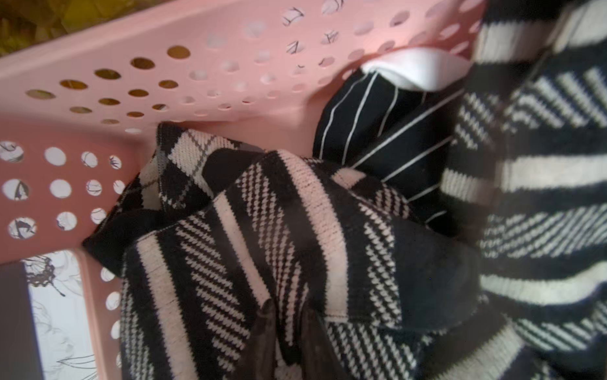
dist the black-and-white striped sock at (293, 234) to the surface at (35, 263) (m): 0.21
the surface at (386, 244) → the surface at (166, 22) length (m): 0.10
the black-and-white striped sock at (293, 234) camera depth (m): 0.09
